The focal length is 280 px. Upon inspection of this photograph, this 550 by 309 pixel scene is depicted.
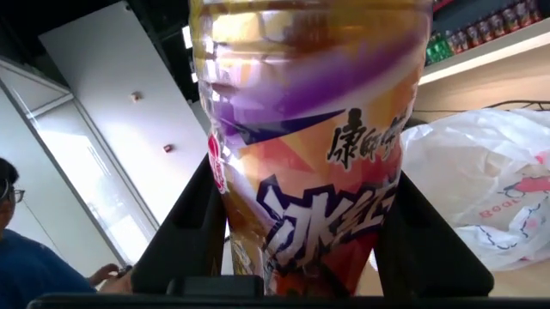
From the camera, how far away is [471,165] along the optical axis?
1.701 feet

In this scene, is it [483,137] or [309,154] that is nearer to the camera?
[309,154]

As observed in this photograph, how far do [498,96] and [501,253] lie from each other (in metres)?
0.553

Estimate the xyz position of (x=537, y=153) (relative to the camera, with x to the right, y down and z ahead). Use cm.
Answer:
(38.9, -0.2, 41.5)

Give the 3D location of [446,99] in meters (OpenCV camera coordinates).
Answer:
(0.515, -0.164, 0.838)

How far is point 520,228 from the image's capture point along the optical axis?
0.986 feet

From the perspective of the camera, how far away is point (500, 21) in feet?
3.545

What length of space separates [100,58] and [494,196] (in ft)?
13.792

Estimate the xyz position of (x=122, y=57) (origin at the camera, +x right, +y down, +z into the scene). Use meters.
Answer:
(-1.965, -1.251, 3.610)

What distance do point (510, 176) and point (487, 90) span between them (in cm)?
34.8

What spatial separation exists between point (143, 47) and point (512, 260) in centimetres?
416.9

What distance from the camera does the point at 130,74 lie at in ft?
11.942

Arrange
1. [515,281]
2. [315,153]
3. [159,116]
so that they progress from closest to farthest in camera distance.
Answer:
[315,153], [515,281], [159,116]

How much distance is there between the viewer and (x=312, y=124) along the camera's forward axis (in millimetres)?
66

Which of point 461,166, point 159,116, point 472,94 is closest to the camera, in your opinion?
point 461,166

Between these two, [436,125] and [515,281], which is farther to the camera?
[436,125]

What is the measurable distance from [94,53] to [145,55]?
59.9 cm

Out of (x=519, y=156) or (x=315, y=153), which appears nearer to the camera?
(x=315, y=153)

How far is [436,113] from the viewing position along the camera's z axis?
0.895m

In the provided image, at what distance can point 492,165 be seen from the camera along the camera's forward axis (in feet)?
1.635

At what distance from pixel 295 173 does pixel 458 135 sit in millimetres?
526

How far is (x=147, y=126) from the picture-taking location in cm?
367.6

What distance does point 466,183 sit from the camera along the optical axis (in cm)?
50.5
